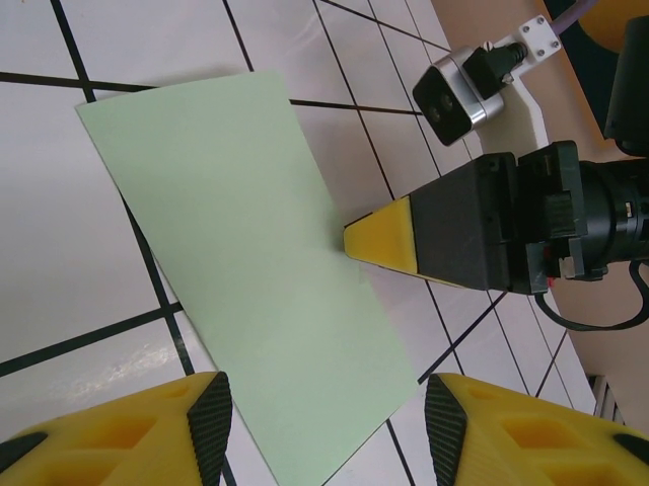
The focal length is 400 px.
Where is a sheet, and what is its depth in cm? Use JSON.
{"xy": [243, 252], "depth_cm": 19.6}
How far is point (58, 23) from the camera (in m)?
0.165
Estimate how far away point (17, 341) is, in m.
0.124
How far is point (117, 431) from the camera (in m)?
0.070
